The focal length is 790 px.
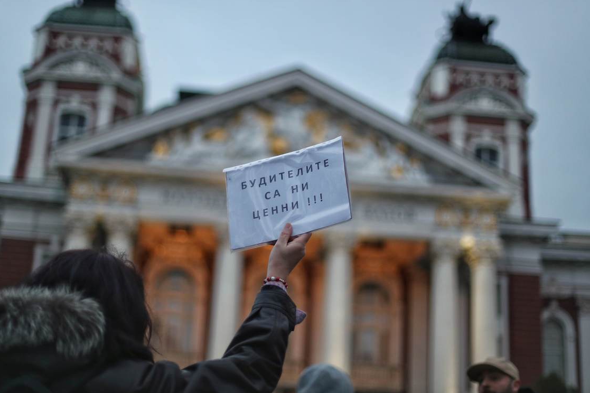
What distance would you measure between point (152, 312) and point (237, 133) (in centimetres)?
2322

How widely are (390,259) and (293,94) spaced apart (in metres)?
7.45

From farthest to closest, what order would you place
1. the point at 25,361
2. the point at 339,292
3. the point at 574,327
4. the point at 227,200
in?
1. the point at 574,327
2. the point at 339,292
3. the point at 227,200
4. the point at 25,361

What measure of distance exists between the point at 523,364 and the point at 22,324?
90.0 ft

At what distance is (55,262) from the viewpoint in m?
2.68

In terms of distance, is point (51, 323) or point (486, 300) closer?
point (51, 323)

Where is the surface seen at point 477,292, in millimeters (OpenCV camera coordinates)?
(5877, 3083, 25486)

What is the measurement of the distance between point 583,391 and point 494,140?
35.3 ft

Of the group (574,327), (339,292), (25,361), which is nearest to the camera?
(25,361)

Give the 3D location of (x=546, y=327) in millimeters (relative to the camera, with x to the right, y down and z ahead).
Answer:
(9969, 5204, 31425)

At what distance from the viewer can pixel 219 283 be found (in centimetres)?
2455

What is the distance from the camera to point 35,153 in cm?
3134

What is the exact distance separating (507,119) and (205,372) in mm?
33138

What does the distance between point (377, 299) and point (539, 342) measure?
5.96 metres

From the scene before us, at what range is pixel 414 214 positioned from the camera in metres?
25.9

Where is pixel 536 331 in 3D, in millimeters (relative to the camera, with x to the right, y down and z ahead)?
(8600, 4808, 28238)

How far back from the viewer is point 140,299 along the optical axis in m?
2.67

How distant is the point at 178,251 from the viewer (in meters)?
28.6

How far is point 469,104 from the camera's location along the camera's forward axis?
1350 inches

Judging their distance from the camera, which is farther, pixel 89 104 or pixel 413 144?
pixel 89 104

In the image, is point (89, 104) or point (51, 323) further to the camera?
point (89, 104)

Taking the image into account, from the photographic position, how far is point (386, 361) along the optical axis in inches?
1141

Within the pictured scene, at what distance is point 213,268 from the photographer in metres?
28.8
